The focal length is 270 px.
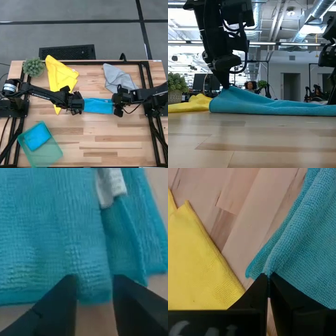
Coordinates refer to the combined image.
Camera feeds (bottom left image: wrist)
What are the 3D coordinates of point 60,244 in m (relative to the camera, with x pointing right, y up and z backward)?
(-0.010, 0.003, -0.113)

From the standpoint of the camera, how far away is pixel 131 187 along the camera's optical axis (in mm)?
128

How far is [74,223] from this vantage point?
0.113m

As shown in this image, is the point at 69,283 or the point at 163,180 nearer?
the point at 69,283

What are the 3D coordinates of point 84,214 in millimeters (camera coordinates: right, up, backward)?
(0, 16, -115)

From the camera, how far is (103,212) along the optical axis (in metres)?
0.124

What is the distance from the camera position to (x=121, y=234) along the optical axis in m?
0.124

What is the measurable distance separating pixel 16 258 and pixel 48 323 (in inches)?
2.07

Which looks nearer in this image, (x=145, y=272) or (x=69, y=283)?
(x=69, y=283)

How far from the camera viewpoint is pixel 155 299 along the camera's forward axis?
83 millimetres

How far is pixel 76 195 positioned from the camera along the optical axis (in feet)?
0.377

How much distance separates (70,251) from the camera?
4.38 inches

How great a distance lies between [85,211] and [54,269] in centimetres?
2.8

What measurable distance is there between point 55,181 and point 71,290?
0.051 metres

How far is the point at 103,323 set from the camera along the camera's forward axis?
126 mm
